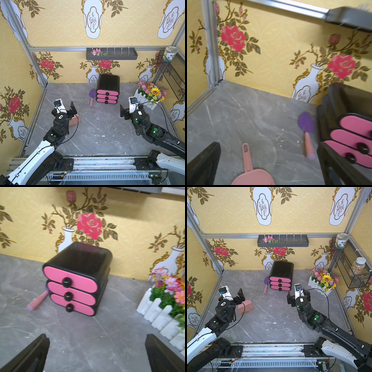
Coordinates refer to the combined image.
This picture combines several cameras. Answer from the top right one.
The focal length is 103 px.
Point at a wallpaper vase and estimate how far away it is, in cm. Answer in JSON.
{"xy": [304, 94], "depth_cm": 61.6}
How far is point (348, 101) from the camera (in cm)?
33.0
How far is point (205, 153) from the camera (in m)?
0.082
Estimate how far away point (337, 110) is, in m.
0.335
